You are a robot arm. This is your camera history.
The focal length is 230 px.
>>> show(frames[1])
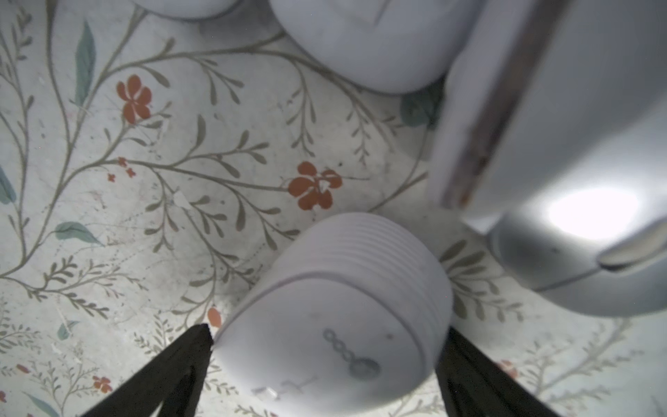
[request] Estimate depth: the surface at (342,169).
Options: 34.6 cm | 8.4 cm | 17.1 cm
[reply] 8.4 cm
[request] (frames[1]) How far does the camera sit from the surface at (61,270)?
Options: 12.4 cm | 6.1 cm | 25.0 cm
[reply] 12.4 cm
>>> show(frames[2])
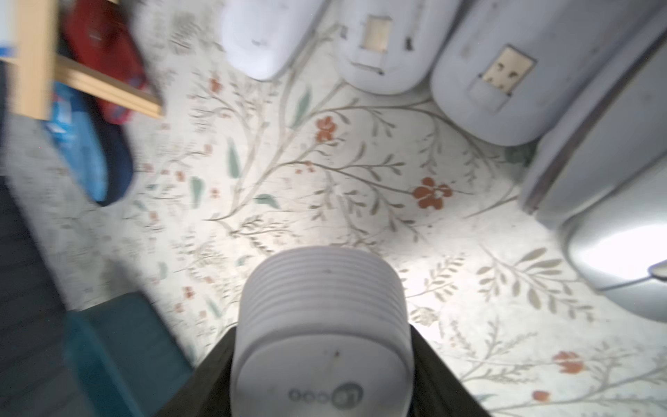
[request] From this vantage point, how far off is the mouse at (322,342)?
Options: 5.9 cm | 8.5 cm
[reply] 5.9 cm
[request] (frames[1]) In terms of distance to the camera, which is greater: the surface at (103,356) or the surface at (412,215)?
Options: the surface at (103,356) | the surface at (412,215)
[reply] the surface at (103,356)
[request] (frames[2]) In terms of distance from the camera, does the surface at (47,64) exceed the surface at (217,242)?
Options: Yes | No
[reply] No
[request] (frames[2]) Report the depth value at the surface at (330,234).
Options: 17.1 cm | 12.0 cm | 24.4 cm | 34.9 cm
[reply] 17.1 cm
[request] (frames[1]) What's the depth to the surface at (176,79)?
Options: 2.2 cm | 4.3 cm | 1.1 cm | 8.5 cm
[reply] 8.5 cm
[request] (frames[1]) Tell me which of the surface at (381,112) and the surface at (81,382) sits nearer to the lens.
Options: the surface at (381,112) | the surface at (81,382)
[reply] the surface at (381,112)
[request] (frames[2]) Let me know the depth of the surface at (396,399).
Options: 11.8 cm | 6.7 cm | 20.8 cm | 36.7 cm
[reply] 6.7 cm
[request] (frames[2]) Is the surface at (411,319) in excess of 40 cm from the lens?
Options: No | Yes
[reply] No
